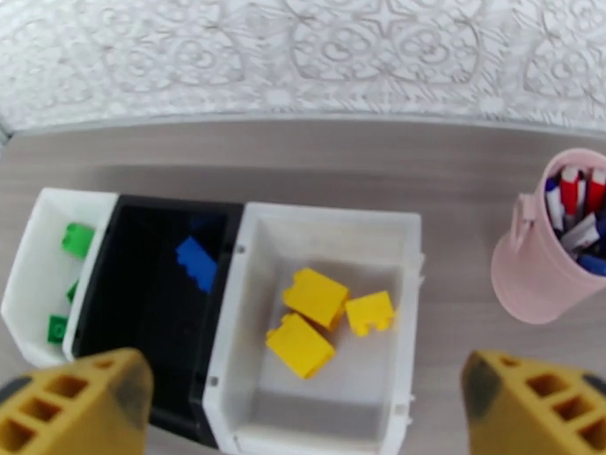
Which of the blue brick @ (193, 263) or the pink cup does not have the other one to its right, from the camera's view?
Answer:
the pink cup
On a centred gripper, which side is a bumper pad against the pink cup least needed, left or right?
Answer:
left
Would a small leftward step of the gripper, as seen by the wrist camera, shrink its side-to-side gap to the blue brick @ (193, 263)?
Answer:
yes
